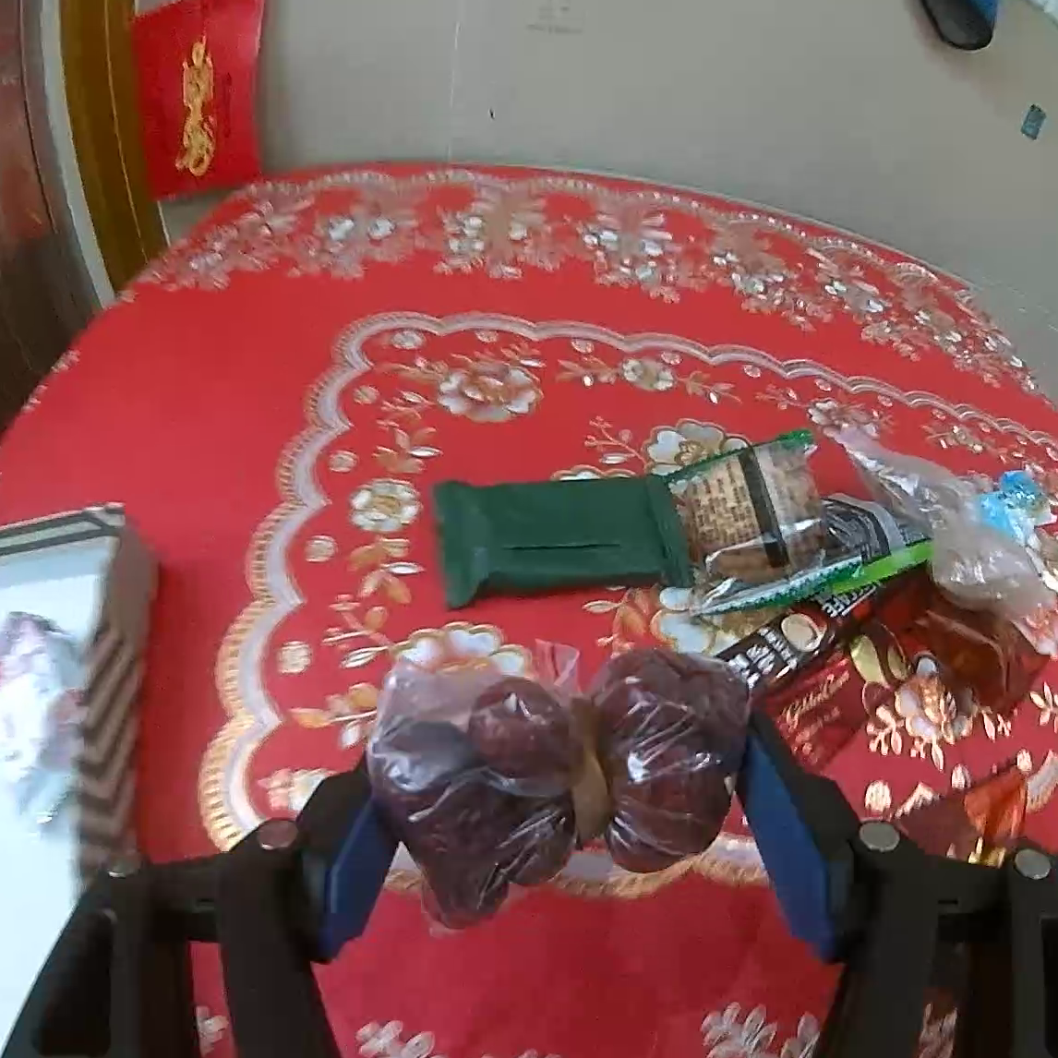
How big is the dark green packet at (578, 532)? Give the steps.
Actual size ≈ 9.4 cm
Edges: (439, 545), (679, 523)
Size in the image = √((679 - 439)² + (545 - 523)²) = 241 px
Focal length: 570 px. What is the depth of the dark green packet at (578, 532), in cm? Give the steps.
Depth = focal length · actual size / size in the image = 570 · 9.4 / 241 = 22.2 cm
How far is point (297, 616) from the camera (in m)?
0.185
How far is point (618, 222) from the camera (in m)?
0.400
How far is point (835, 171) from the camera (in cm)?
46.3
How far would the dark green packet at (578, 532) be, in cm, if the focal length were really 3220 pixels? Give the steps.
Depth = focal length · actual size / size in the image = 3220 · 9.4 / 241 = 125.6 cm
